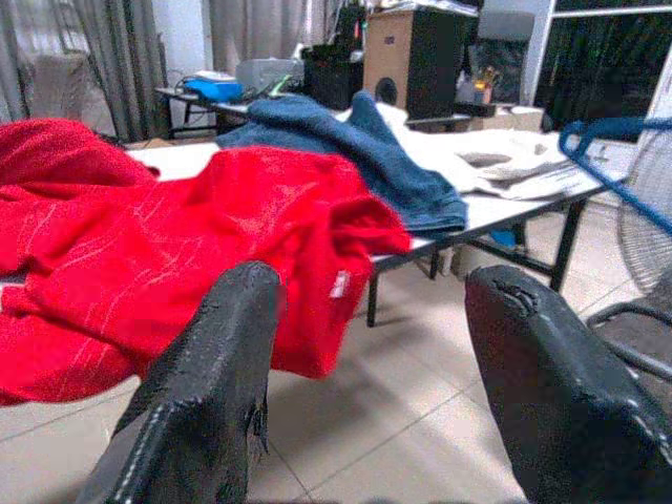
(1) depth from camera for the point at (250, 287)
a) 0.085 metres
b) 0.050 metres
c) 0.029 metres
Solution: a
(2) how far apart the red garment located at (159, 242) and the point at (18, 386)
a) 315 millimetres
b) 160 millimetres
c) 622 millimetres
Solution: b
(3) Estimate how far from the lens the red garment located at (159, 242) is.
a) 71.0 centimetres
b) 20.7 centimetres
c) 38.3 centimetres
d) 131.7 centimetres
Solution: c
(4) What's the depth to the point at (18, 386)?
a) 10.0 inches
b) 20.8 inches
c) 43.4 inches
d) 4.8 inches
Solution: a
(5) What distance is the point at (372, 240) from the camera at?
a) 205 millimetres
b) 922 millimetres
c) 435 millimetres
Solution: c
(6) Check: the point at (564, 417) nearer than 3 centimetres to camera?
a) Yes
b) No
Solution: b
